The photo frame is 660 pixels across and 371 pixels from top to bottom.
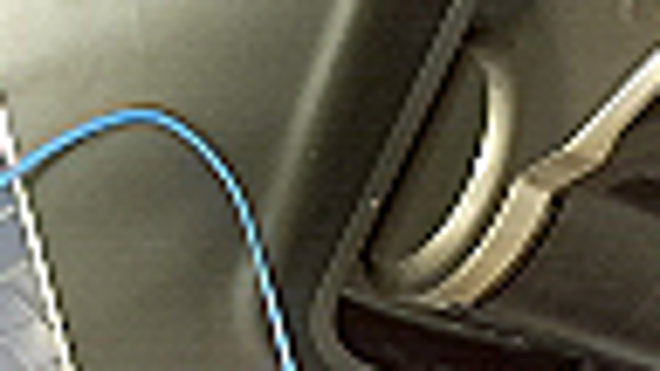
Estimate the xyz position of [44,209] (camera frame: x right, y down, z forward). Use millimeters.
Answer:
(-121, 10, 258)

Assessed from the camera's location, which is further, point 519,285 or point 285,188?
point 285,188

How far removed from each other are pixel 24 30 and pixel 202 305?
141 mm

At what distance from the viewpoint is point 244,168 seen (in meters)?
0.282

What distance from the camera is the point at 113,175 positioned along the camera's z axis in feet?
0.864

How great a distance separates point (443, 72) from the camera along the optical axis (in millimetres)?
258

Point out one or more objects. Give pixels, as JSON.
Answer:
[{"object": "blue cable", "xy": [134, 120]}]

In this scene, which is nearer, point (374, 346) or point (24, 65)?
point (24, 65)

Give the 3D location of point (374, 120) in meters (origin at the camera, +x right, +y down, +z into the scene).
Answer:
(0.020, -0.029, 0.271)

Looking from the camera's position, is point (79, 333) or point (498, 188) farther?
point (79, 333)

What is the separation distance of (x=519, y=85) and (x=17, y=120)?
0.199 meters

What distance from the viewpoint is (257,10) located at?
27.2cm

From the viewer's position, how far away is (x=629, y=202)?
234 mm

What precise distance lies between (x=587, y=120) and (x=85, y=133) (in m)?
0.194

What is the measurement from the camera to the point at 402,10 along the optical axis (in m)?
0.272

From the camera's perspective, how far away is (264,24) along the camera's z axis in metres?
0.274

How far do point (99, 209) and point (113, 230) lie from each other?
11 mm

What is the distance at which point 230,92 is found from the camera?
27.4 cm
